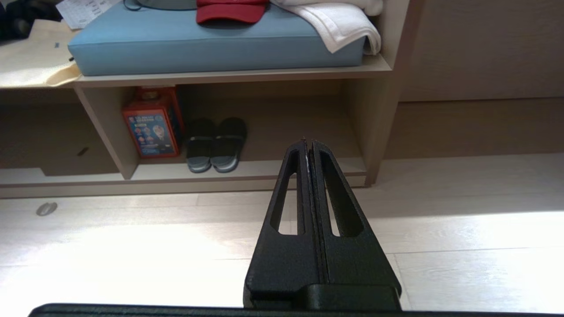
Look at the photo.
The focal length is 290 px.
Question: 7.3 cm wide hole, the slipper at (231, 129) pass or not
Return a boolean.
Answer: False

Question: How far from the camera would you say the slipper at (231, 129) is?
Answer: Roughly 41.9 in.

